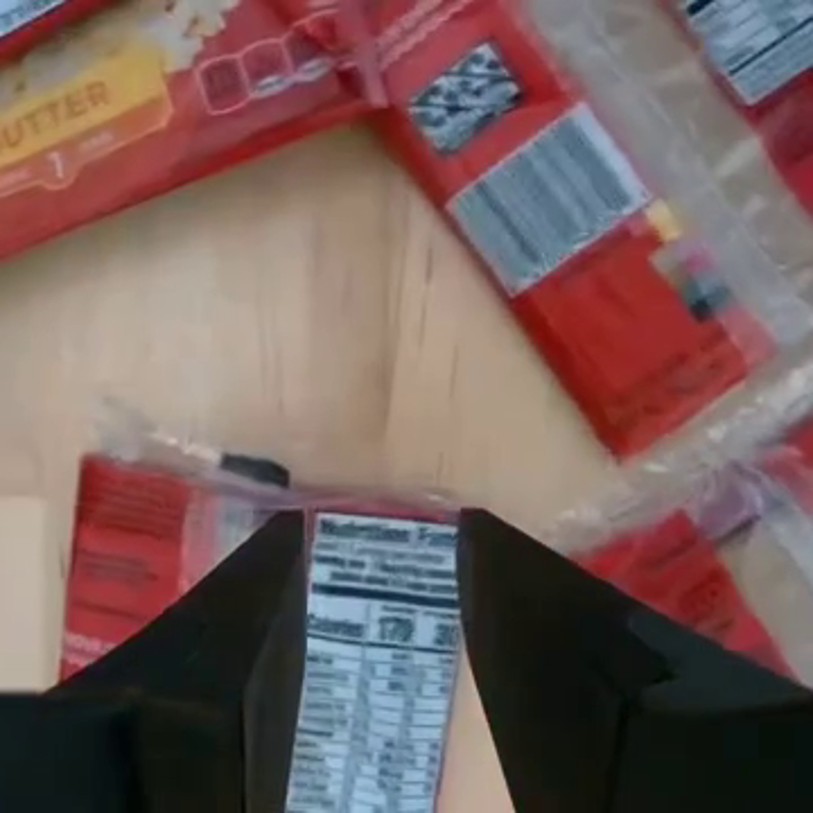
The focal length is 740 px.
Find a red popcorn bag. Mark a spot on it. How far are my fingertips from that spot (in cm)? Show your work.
Where the fingertips would meet: at (390, 536), depth: about 10.9 cm
Red popcorn bag: at (172, 89), depth: about 16.7 cm
Forward = object depth - fingertip depth = 16.7 - 10.9 = 5.8 cm
Right of the fingertips: about -4.4 cm
Down from the fingertips: about -9.2 cm
Total distance = sqrt(forward^2 + right^2 + down^2) = sqrt(5.8^2 + (-4.4)^2 + (-9.2)^2) = 11.7 cm
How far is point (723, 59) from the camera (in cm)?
16.5
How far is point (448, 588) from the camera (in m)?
0.18
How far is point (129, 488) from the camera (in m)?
0.18
